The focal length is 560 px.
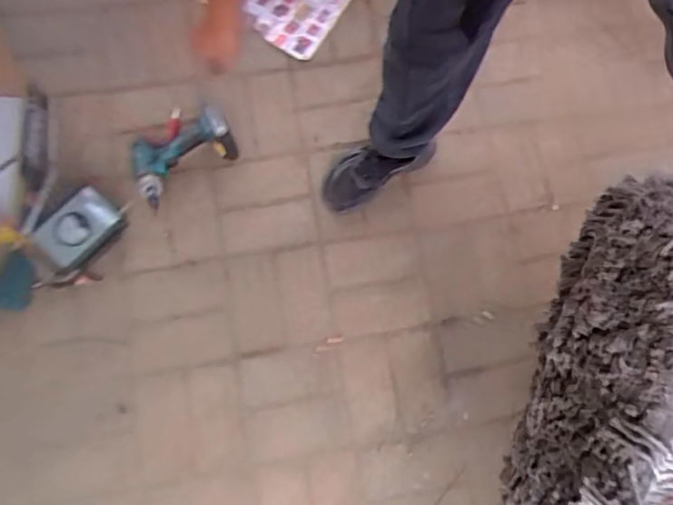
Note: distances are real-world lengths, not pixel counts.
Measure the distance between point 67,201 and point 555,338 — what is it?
2.701 ft

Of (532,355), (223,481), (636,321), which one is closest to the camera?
(636,321)

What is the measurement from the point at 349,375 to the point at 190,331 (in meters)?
0.305

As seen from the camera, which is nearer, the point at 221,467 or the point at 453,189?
the point at 221,467

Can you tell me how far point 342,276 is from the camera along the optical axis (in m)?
1.065

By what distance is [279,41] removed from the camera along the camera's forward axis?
3.898 feet

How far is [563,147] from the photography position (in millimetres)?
1188

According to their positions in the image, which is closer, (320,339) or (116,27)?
(320,339)

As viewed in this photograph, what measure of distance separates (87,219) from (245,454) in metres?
0.514

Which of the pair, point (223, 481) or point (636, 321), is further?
point (223, 481)

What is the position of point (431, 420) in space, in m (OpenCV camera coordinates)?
(0.180, 0.316, 1.048)

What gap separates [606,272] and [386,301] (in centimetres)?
50.3

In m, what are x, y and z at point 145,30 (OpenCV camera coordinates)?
(-0.423, -0.492, 1.231)

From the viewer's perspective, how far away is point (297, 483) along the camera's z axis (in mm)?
1011

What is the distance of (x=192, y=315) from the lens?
1026 mm

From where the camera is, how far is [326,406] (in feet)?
3.386

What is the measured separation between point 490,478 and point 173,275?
0.696 m

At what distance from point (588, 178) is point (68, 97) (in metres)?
1.079

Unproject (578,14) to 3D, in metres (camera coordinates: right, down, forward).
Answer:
(0.556, -0.547, 1.280)

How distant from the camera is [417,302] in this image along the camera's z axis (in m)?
1.086

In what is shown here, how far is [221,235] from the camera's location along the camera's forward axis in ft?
3.520

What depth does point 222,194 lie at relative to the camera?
108.9cm

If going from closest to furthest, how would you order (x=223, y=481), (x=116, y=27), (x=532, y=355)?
(x=223, y=481), (x=532, y=355), (x=116, y=27)
